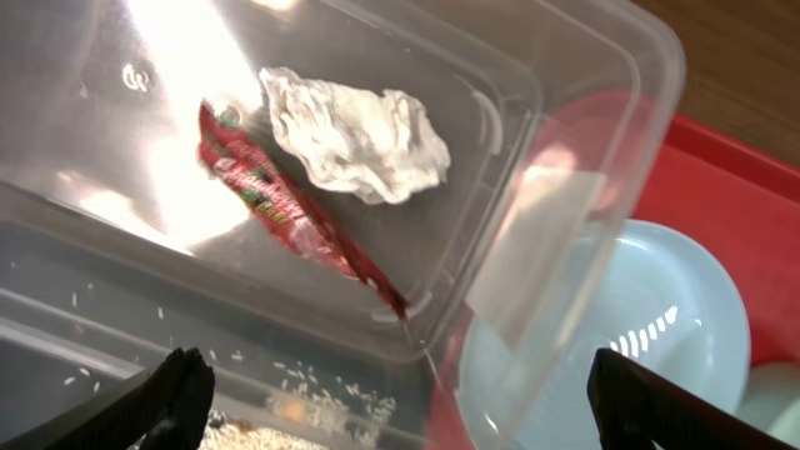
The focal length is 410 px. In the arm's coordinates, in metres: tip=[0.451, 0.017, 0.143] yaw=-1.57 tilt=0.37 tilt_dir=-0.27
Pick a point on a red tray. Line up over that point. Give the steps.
Red tray: at (720, 194)
Spot straight below the gripper: (373, 259)
Gap right in the image ≈ 0.224 m
Gap up in the image ≈ 0.039 m
Image right, in the arm's axes = (cos(yaw), sin(yaw)) = (cos(-1.57), sin(-1.57)) = (0.001, -1.000)
Image up, in the arm's axes = (-sin(yaw), cos(yaw)) = (1.000, 0.001)
Move = gap right × image right + gap up × image up = 0.224 × (0.001, -1.000) + 0.039 × (1.000, 0.001) = (0.039, -0.224) m
Target = tip + move = (0.451, 0.017) + (0.039, -0.224) = (0.490, -0.207) m
Distance to move = √(0.039² + (-0.224)²) = 0.227 m
Lined up before the move (within 0.02 m)? 0.227 ≥ 0.02, so no
